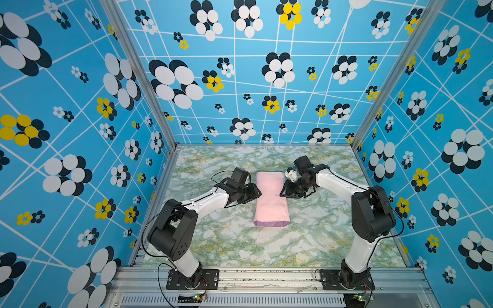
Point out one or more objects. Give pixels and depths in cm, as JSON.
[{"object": "aluminium front rail frame", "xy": [239, 288], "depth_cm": 74.0}]
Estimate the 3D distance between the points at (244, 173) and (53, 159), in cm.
56.4
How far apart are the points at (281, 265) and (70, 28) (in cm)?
108.3
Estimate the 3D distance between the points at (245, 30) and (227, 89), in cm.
27.7
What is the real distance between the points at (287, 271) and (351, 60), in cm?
97.4
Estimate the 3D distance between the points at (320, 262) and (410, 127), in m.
0.708
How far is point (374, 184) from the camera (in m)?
1.073
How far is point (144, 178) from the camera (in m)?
0.957
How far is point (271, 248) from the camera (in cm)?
83.6
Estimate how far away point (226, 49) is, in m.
0.839
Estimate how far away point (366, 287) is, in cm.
72.6
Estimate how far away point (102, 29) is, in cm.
68.8
